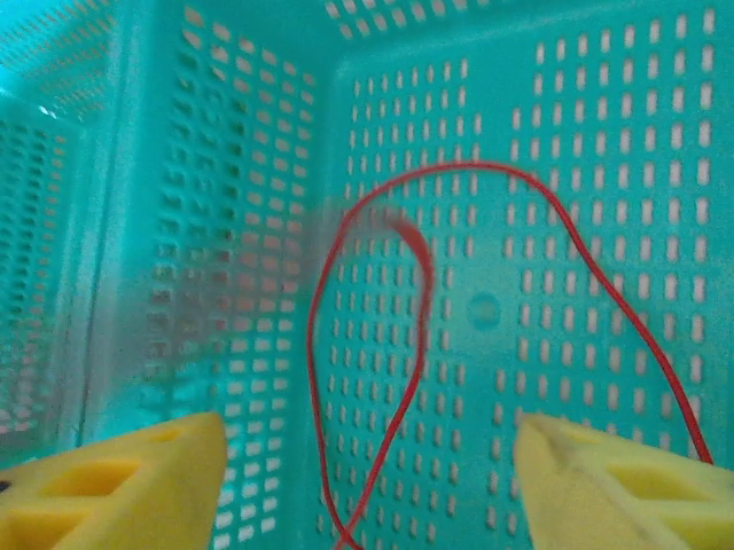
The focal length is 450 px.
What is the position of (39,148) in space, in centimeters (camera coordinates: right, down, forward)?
(-27.3, -10.7, 37.5)

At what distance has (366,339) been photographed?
237mm

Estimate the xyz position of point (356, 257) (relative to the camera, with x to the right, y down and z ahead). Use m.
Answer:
(-0.005, -0.010, 0.244)

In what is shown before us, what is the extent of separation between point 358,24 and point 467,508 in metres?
0.245

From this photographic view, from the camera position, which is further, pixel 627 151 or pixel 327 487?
pixel 327 487

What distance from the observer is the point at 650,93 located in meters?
0.182

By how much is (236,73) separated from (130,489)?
204mm

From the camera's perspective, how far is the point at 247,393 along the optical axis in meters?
0.226

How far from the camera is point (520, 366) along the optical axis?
197mm

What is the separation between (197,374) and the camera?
0.206 metres

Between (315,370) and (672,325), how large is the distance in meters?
0.169

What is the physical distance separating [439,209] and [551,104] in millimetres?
67

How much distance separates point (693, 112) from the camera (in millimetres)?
173

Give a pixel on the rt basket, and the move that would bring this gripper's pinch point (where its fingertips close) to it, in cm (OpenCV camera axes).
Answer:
(551, 138), offset (8.2, -9.5, 10.5)

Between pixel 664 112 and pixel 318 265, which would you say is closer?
pixel 664 112

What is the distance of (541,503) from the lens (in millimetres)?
82

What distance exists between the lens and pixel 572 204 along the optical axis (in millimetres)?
194

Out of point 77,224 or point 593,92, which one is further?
point 77,224
